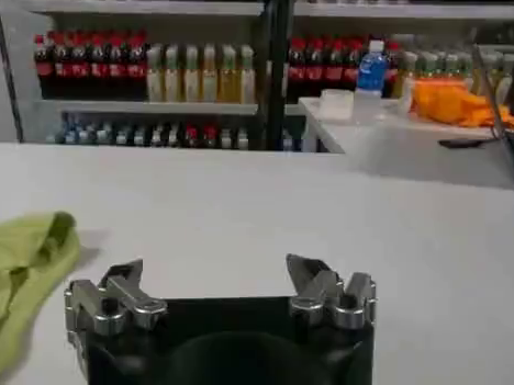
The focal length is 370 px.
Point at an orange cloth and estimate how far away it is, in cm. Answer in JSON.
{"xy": [447, 105], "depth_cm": 95.2}
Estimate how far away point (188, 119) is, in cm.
161.3
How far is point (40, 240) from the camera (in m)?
0.39
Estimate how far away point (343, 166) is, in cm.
67.8
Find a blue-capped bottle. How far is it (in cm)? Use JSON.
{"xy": [373, 63], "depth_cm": 88.0}
